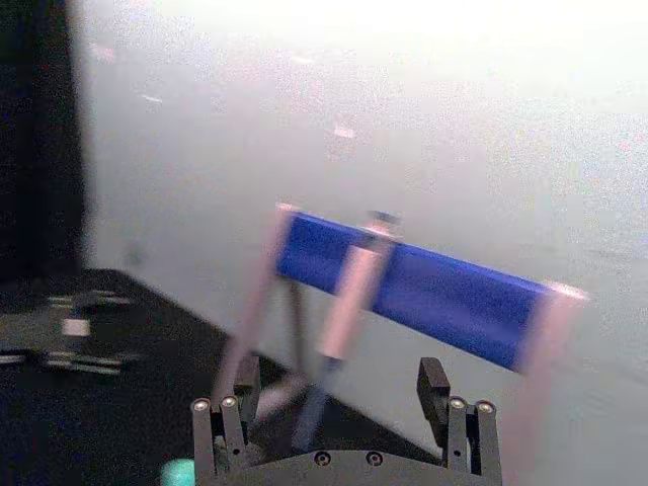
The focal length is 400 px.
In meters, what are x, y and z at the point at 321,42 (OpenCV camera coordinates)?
(0.000, -0.261, 0.514)

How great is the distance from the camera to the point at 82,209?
3.091 feet

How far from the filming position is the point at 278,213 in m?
0.444

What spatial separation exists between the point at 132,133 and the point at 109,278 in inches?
12.21

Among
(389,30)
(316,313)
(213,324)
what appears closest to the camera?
(389,30)

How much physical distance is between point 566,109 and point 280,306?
44.8 centimetres

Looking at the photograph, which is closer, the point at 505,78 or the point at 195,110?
the point at 505,78

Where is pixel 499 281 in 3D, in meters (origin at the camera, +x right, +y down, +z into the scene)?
(0.140, 0.030, 0.312)

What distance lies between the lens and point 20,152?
0.857m

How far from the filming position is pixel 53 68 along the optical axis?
83.9 cm

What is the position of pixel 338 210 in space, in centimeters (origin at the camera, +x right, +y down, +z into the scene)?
(2.3, -4.4, 53.5)

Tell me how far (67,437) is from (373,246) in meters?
0.388

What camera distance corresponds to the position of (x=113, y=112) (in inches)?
32.62

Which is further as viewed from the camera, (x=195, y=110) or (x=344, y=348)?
(x=195, y=110)

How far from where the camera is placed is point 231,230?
2.199 ft

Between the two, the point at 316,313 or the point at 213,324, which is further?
the point at 213,324

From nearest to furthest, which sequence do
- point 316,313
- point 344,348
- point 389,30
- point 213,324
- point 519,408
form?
point 519,408 < point 344,348 < point 389,30 < point 316,313 < point 213,324

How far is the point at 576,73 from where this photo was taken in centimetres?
35.7

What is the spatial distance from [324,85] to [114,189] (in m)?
0.584

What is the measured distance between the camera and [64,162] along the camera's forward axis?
89.0 centimetres

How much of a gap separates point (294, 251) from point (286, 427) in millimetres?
232

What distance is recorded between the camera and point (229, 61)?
61.8cm

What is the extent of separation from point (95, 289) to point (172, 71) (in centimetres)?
44.5
